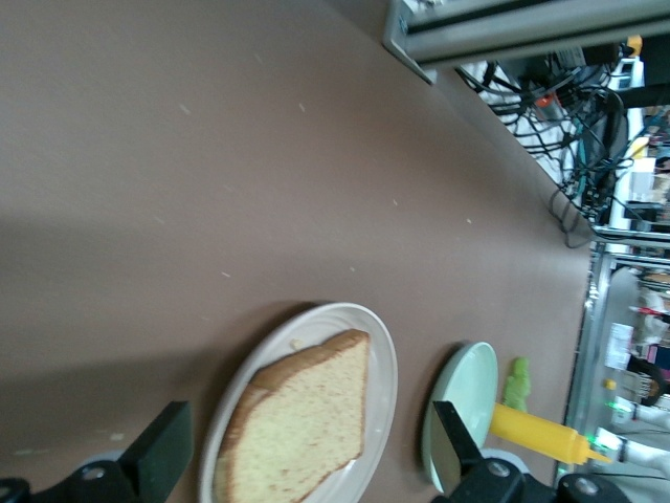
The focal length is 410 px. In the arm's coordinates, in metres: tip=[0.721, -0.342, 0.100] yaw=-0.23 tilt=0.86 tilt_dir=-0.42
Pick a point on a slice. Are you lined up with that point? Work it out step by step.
Slice: at (296, 429)
Spot straight below the gripper: (178, 336)
Error right in the picture ≈ 0.064 m
Error up in the picture ≈ -0.084 m
Picture right, in the arm's axes = (cos(yaw), sin(yaw)) = (cos(-0.23), sin(-0.23)) = (0.974, -0.228)
Picture up, in the arm's axes = (-sin(yaw), cos(yaw)) = (0.228, 0.974)
Move = error right * picture right + error up * picture up = 0.064 * (0.974, -0.228) + (-0.084) * (0.228, 0.974) = (0.043, -0.096) m
New position = tip + move = (0.721, -0.342) + (0.043, -0.096) = (0.764, -0.438) m
Distance to move = sqrt(0.043^2 + (-0.096)^2) = 0.105 m
Lined up (within 0.02 m)? 0.105 >= 0.02, so no
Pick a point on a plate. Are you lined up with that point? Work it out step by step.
Plate: at (329, 320)
Spot straight below the gripper: (178, 336)
Error right in the picture ≈ 0.117 m
Error up in the picture ≈ -0.023 m, after correcting for the viewing angle (in raw pixels, the point is above the landing spot)
Picture right, in the arm's axes = (cos(yaw), sin(yaw)) = (cos(-0.23), sin(-0.23)) = (0.974, -0.228)
Picture up, in the arm's axes = (-sin(yaw), cos(yaw)) = (0.228, 0.974)
Move = error right * picture right + error up * picture up = 0.117 * (0.974, -0.228) + (-0.023) * (0.228, 0.974) = (0.109, -0.049) m
New position = tip + move = (0.721, -0.342) + (0.109, -0.049) = (0.830, -0.391) m
Distance to move = sqrt(0.109^2 + (-0.049)^2) = 0.120 m
Lined up (within 0.02 m)? 0.120 >= 0.02, so no
